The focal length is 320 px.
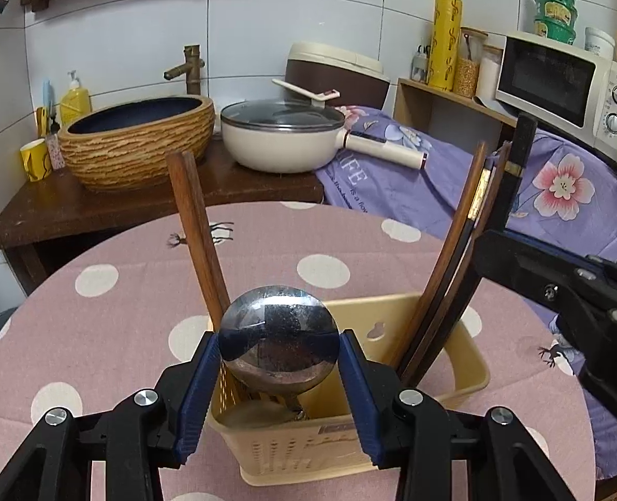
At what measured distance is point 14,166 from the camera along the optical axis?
0.57m

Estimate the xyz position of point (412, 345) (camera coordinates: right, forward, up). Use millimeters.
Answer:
(65, 185, -59)

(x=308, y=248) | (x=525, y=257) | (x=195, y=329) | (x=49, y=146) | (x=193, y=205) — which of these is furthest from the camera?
(x=49, y=146)

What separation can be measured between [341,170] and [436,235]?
25.7 centimetres

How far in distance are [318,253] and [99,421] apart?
413mm

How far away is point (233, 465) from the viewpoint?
0.22 meters

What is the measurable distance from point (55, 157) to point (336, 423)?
963 mm

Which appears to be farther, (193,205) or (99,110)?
(99,110)

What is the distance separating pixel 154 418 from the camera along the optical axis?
0.221 ft

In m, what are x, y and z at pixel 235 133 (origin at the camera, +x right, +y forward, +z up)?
(-0.146, 0.611, 0.242)

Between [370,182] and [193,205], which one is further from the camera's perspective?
[370,182]

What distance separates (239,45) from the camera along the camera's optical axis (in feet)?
2.69

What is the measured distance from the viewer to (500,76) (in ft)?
2.42

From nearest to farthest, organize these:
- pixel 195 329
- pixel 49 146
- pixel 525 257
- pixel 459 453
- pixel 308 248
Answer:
1. pixel 459 453
2. pixel 525 257
3. pixel 195 329
4. pixel 308 248
5. pixel 49 146

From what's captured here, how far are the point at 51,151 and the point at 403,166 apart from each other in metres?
0.93

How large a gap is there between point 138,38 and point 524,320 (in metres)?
1.14

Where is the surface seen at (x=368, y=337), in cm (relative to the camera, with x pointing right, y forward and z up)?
(4.0, 20.0, -5.6)

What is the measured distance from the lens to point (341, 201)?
0.68 metres

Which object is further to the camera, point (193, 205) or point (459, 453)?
point (193, 205)

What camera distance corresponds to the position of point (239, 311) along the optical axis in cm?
11.6

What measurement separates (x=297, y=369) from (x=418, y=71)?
1.22 m

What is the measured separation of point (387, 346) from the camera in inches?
8.20

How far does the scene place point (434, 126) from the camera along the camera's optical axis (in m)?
1.18
